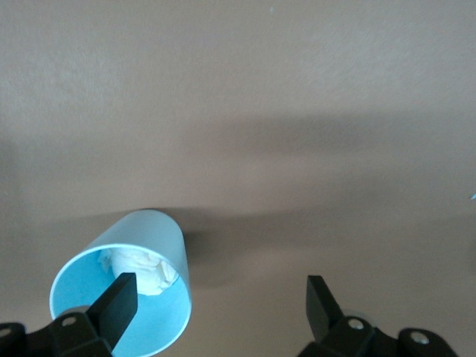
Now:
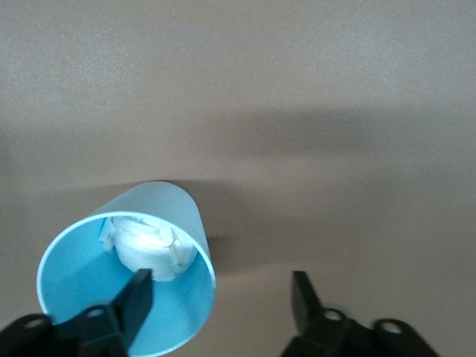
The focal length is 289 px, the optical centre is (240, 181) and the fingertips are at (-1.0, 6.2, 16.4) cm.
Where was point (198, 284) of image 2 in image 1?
[180, 297]
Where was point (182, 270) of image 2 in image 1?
[167, 285]
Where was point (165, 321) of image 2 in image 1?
[152, 328]
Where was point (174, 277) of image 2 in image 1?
[161, 291]
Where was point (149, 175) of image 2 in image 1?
[140, 203]
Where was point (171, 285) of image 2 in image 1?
[158, 298]
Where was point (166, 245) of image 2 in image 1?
[154, 265]
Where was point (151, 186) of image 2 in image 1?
[141, 215]
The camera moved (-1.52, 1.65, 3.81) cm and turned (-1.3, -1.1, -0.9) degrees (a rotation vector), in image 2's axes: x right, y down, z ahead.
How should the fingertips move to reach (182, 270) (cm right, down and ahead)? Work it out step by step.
Match in image 1: (167, 285)
Lens distortion: small
With the camera's turn undone = (167, 285) rotated by (1.3, 1.1, 0.9) degrees = (172, 276)
Parallax in x = 172 - 182 = -10 px
Pixels from centre = 172 - 240 = -68 px
Depth = (focal length * move right - pixels from centre * move ahead) / parallax = (289 * (-1.52) - (-68) * 3.81) / (-10) = (-439.28 - (-259.08)) / (-10) = -180.2 / (-10) = 18.0 cm
Right of the camera = (x - centre x) * depth / focal length = (182 - 240) * 18.0 / 289 = -3.6 cm
Down from the camera = (y - centre y) * depth / focal length = (270 - 181) * 18.0 / 289 = 5.5 cm
From the fingertips = (right, down, depth) - fingertips = (-3.6, 5.5, 18.0) - (-1.0, 6.2, 16.4) = (-2.6, -0.7, 1.6) cm
Would closing now pinch that exact spot? no
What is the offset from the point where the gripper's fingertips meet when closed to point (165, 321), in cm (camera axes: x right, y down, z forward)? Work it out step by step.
Match in image 1: (152, 328)
Lens distortion: small
With the camera's turn undone = (152, 328) rotated by (1.3, 1.1, 0.9) degrees = (157, 318)
Parallax in x = 157 - 165 = -8 px, too small to triangulate
Estimated depth ≈ 15.4 cm
Right of the camera = (x - centre x) * depth / focal length = (165 - 240) * 15.4 / 289 = -4.0 cm
Down from the camera = (y - centre y) * depth / focal length = (321 - 181) * 15.4 / 289 = 7.5 cm
From the fingertips = (right, down, depth) - fingertips = (-4.0, 7.5, 15.4) - (-1.0, 6.2, 16.4) = (-3.0, 1.3, -1.0) cm
Would closing now pinch that exact spot? maybe
